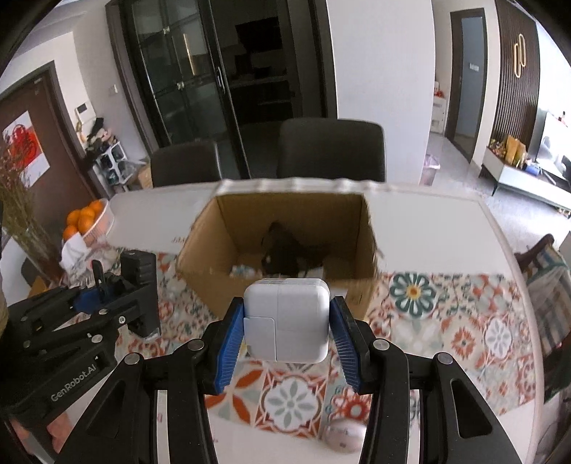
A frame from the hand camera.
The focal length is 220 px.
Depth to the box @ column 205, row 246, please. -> ~32.3 cm.
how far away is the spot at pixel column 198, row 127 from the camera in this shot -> ~156.6 cm.
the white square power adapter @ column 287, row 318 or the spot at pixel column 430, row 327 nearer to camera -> The white square power adapter @ column 287, row 318.
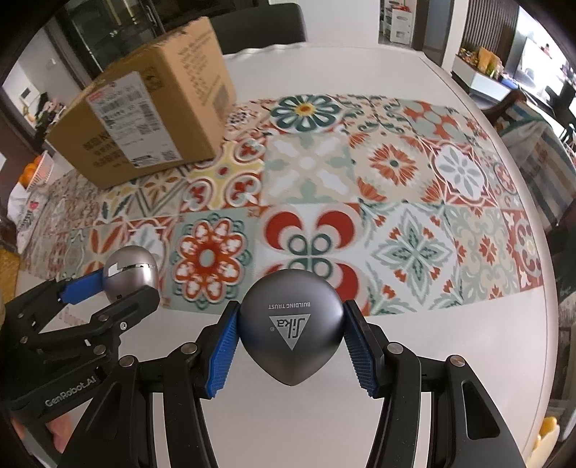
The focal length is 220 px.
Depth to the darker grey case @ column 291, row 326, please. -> ~9.6 cm.
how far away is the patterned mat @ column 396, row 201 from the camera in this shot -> ~19.1 cm.
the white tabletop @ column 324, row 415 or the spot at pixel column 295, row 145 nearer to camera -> The white tabletop @ column 324, row 415.
